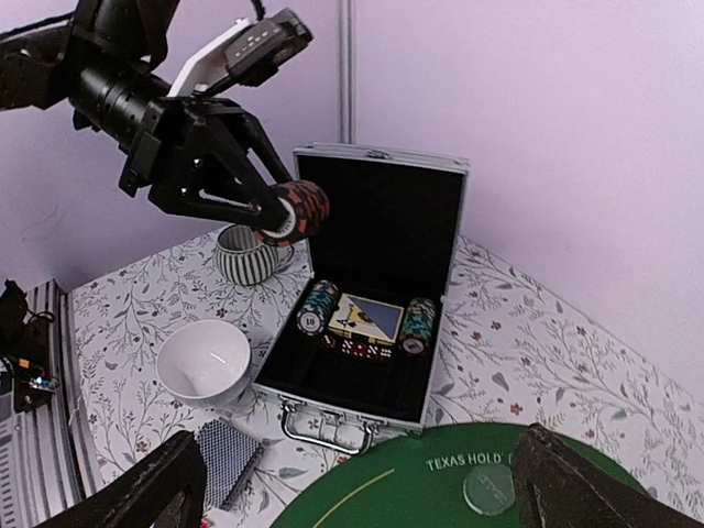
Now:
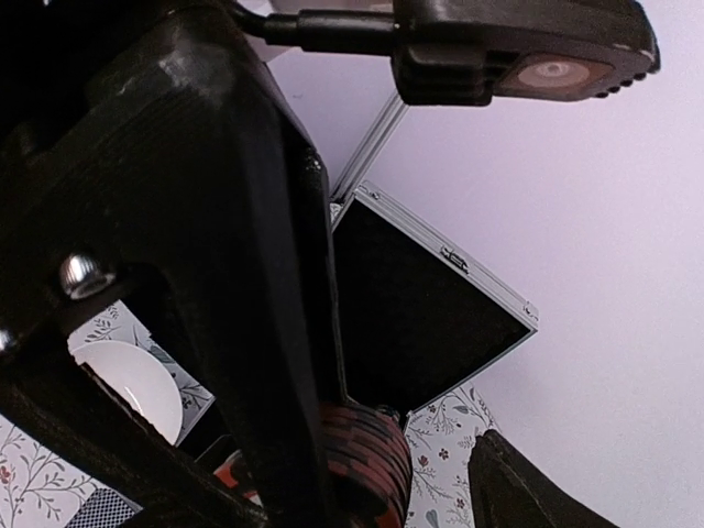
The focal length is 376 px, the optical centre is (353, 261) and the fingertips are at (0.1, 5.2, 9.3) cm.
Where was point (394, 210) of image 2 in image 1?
[325, 148]
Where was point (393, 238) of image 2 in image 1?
[334, 165]
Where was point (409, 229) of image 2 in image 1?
[339, 153]
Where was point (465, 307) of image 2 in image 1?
[413, 185]
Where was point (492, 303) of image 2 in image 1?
[424, 169]
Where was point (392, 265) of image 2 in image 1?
[347, 184]
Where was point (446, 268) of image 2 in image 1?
[375, 164]
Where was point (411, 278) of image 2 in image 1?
[365, 186]
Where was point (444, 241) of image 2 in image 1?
[368, 148]
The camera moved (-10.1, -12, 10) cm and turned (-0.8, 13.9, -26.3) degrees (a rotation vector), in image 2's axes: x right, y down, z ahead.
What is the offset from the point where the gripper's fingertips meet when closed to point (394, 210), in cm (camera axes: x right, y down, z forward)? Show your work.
In image 1: (325, 148)
Lens distortion: small
Without the rotation = (325, 148) rotated by (0.8, -13.9, 26.3) degrees = (290, 117)
Disparity in x = 290 - 394 = -104 px
Pixels from centre = 290 - 353 = -63 px
Depth = (focal length * move right - pixels from centre * move ahead) / disparity = (376 * (-10.1) - (-63) * 10) / (-104) = (-3797.6 - (-630)) / (-104) = -3167.6 / (-104) = 30.5 cm
Right of the camera = (x - centre x) * depth / focal length = (394 - 353) * 30.5 / 376 = 3.3 cm
Down from the camera = (y - centre y) * depth / focal length = (210 - 261) * 30.5 / 376 = -4.1 cm
Offset = (right, down, depth) - fingertips = (3.3, -4.1, 30.5) - (0.1, 5.2, 9.3) = (3.2, -9.3, 21.2) cm
Between the fingers? no
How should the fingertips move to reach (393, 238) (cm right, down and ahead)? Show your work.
In image 1: (334, 165)
Lens distortion: small
Without the rotation = (334, 165) rotated by (0.8, -13.9, 26.3) degrees = (291, 137)
Disparity in x = 291 - 393 = -102 px
Pixels from centre = 291 - 353 = -62 px
Depth = (focal length * move right - pixels from centre * move ahead) / disparity = (376 * (-10.1) - (-62) * 10) / (-102) = (-3797.6 - (-620)) / (-102) = -3177.6 / (-102) = 31.2 cm
Right of the camera = (x - centre x) * depth / focal length = (393 - 353) * 31.2 / 376 = 3.3 cm
Down from the camera = (y - centre y) * depth / focal length = (238 - 261) * 31.2 / 376 = -1.9 cm
Offset = (right, down, depth) - fingertips = (3.3, -1.9, 31.2) - (0.1, 5.2, 9.3) = (3.2, -7.1, 21.9) cm
Between the fingers? no
